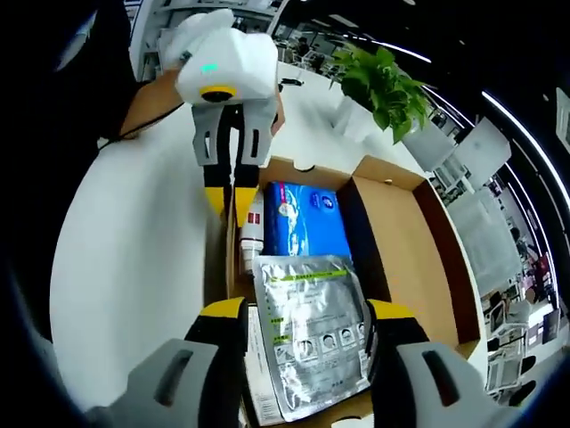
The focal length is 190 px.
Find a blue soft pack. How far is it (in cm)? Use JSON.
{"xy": [304, 220], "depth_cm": 23.0}
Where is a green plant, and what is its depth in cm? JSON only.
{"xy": [372, 80], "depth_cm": 38.3}
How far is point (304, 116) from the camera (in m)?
0.549
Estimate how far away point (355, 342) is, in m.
0.155
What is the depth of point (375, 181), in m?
0.283
